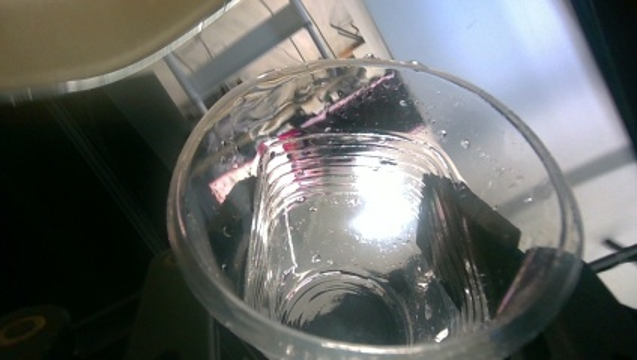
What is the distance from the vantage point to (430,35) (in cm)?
148.7

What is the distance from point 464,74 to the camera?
5.019ft

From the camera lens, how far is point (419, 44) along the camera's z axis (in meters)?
1.505

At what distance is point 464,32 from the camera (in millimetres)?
1467
